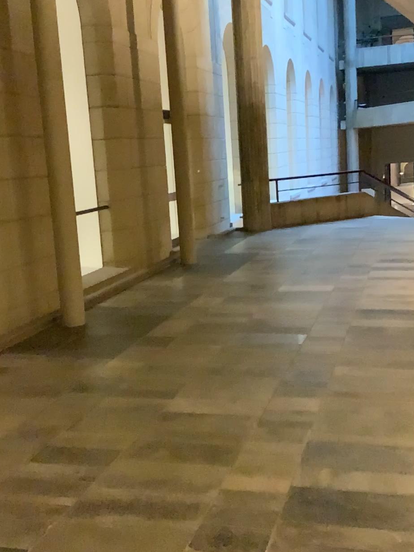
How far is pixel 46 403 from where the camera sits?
442 cm

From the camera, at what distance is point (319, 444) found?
360 centimetres

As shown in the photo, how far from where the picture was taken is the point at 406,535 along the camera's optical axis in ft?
9.01

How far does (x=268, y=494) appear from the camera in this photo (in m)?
3.12

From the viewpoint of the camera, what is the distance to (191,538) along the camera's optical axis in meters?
2.80

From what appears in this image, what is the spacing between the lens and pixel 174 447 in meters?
3.68

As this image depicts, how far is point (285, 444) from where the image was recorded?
3.63 metres

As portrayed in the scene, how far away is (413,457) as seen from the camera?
3.35 meters

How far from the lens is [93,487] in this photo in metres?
3.29

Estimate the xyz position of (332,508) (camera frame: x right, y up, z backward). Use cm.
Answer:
(51, -95, -297)
